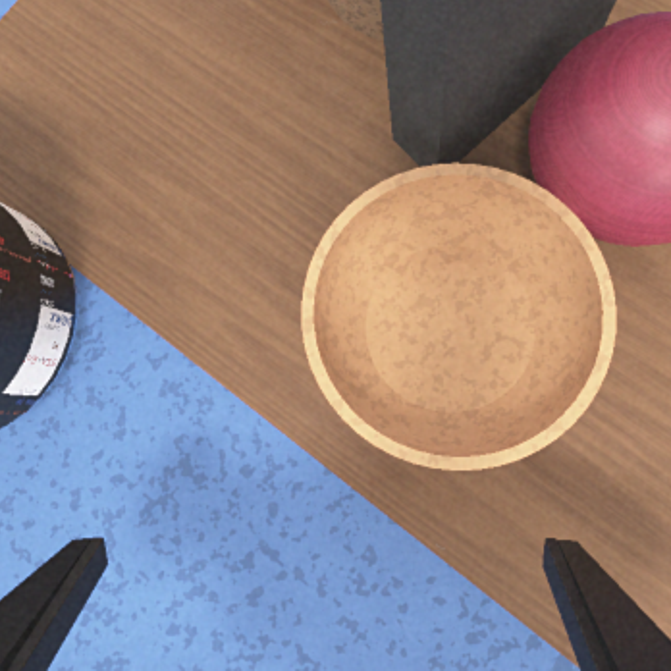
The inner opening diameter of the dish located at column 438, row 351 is 7.0 cm.
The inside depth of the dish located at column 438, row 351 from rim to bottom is 2.8 cm.
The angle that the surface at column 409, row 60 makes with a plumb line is 0 degrees.
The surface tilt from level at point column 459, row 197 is 76 degrees.
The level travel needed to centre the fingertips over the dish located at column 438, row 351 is 5.8 cm.
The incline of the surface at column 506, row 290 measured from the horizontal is 0 degrees.
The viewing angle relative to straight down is 11 degrees.
